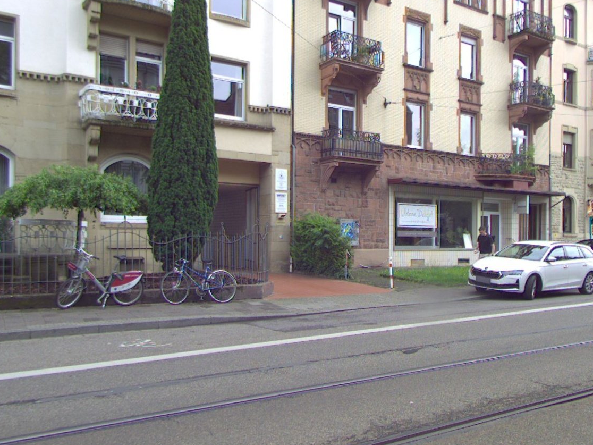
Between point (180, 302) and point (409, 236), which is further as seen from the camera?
point (409, 236)

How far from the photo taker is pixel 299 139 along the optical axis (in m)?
20.0

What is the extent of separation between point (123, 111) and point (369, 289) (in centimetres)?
857

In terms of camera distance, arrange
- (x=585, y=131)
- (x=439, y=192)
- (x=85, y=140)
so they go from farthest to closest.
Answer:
1. (x=585, y=131)
2. (x=439, y=192)
3. (x=85, y=140)

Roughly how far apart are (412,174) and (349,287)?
10.4 metres

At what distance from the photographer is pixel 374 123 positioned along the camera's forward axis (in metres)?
22.0

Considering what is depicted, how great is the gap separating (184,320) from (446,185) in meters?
17.7

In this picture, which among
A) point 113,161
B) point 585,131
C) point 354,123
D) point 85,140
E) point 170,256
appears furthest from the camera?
point 585,131

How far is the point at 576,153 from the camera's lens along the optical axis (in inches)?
1185

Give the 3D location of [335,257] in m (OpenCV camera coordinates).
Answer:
(1.28, 1.12, 17.16)

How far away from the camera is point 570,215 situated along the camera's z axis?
2977cm

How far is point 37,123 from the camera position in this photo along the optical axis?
15.3 m

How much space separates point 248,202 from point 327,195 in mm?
3104

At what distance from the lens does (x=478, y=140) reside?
25627mm

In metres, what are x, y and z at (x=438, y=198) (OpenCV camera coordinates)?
(7.51, -1.22, 27.80)

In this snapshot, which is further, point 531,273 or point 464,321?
point 531,273

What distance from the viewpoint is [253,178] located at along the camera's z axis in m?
19.7

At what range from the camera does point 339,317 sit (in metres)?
9.66

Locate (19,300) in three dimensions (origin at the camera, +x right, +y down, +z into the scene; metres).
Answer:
(-5.06, 1.37, 9.54)

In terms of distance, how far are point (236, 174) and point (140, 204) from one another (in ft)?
22.5

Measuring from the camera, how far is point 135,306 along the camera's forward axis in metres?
10.0

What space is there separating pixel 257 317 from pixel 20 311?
4149 mm

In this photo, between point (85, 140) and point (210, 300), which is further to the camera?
point (85, 140)
